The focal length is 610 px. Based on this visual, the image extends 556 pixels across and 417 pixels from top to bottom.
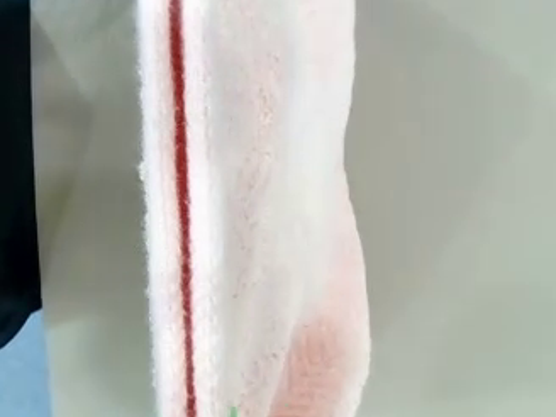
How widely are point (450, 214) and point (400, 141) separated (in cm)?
7.1

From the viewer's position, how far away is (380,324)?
1.653 feet

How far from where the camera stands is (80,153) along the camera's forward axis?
21.81 inches

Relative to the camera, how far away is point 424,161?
49.6 cm

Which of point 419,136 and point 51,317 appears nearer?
point 419,136

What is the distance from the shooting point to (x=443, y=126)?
49.2cm

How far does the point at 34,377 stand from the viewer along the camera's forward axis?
1.554 meters

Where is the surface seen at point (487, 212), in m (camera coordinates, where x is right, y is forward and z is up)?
(0.172, 0.486, -0.001)

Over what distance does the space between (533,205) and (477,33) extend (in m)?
0.148

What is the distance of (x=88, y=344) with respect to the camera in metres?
0.556

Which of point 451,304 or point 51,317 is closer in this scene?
point 451,304

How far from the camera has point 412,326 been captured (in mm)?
499

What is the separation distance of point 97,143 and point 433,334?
0.343 metres

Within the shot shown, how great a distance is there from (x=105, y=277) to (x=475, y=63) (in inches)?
14.87

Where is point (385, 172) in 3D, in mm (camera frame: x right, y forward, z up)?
(89, 502, 31)

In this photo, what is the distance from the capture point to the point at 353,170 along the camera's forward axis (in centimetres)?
50.6

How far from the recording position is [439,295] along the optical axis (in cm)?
49.4

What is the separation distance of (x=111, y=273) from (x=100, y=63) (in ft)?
0.648

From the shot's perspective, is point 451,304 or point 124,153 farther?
point 124,153

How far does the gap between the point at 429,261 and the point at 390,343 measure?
75 millimetres

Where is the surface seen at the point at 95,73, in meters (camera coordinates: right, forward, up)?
(-0.167, 0.550, 0.129)
